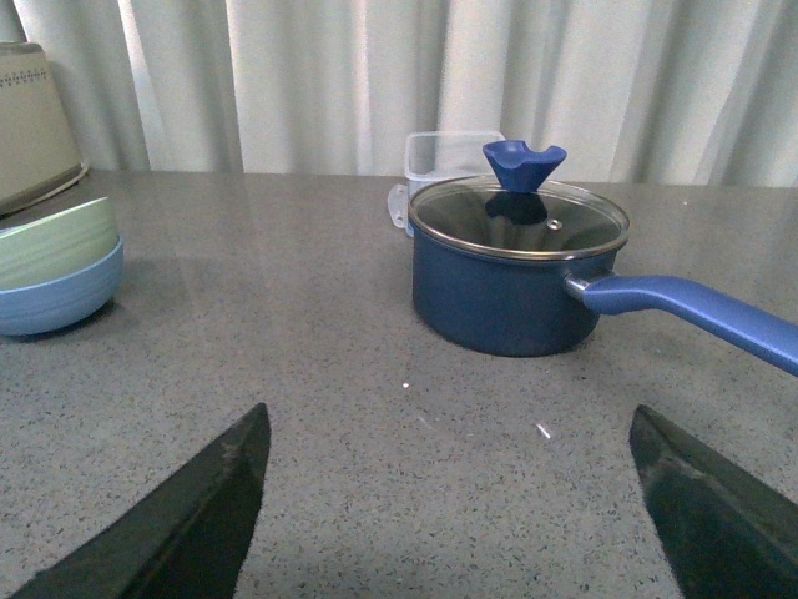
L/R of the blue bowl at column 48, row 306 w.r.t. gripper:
left
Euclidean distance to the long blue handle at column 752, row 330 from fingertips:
22 centimeters
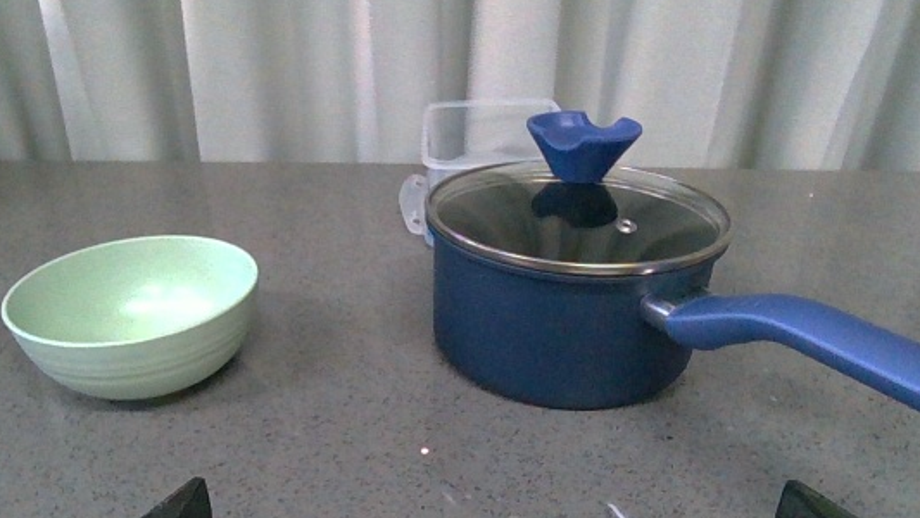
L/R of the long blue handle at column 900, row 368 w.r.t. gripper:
right
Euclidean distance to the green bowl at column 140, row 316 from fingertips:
39 centimeters
